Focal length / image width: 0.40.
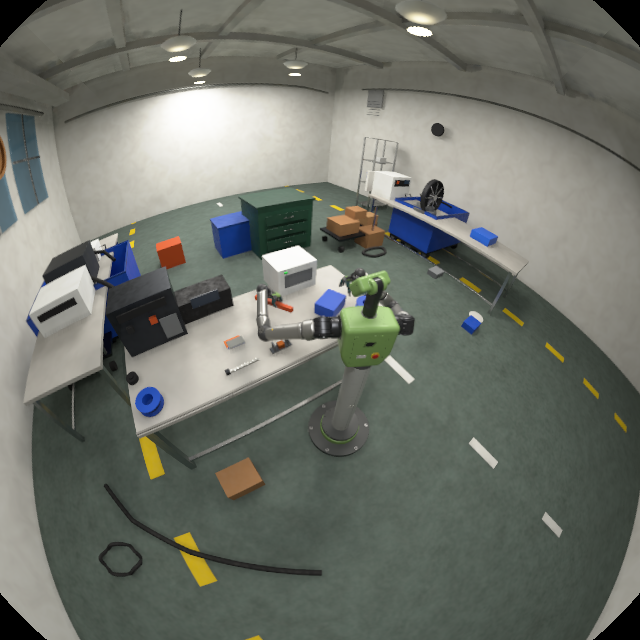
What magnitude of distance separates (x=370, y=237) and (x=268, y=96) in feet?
19.302

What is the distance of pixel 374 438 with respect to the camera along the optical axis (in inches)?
80.73

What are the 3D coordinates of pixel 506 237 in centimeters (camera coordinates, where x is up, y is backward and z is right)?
(185.8, -442.4, 420.0)

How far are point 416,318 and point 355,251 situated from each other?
1.878 m

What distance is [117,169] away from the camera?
14.426ft

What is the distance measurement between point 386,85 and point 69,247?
9.523 metres

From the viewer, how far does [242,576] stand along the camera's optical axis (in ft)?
3.605

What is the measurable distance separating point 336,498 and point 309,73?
10.117 m

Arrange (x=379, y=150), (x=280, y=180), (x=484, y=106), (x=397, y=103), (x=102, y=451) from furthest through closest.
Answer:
1. (x=280, y=180)
2. (x=379, y=150)
3. (x=397, y=103)
4. (x=484, y=106)
5. (x=102, y=451)

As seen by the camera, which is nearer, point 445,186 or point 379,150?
point 445,186

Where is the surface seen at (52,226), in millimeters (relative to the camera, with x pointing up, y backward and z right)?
(2051, -3030, -5867)

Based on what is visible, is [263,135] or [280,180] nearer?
[263,135]

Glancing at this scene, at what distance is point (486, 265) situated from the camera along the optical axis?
4758 millimetres

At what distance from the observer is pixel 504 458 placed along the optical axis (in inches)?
71.30

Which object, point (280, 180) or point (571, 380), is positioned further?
point (280, 180)

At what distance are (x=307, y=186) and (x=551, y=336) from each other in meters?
8.303

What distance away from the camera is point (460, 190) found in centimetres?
490.8

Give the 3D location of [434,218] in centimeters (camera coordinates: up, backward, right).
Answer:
(178.5, -390.5, 201.3)

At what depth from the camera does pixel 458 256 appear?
487.2 cm

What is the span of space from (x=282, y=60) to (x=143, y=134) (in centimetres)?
463.6

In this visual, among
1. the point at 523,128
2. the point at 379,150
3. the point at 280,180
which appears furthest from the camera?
the point at 280,180

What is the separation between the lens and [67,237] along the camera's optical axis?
3837mm

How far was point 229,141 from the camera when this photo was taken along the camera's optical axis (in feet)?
19.271
